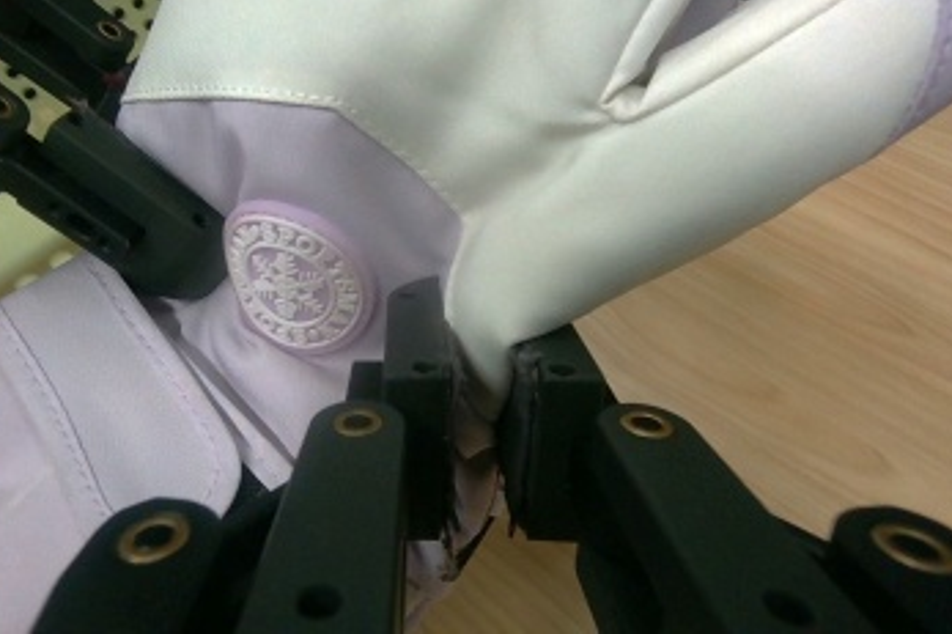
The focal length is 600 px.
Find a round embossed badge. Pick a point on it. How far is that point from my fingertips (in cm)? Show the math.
Where the fingertips would meet: pixel (455, 339), depth ≈ 11.2 cm
Round embossed badge: pixel (300, 281), depth ≈ 9.7 cm
Forward = object depth − fingertip depth = 9.7 − 11.2 = -1.5 cm
Right of the fingertips ≈ -2.6 cm
Down from the fingertips ≈ -1.0 cm
Straight-line distance = √(forward² + right² + down²) = √((-1.5)² + (-2.6)² + (-1.0)²) = 3.2 cm
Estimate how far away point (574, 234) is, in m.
0.082
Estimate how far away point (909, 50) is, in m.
0.060
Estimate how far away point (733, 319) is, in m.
0.262
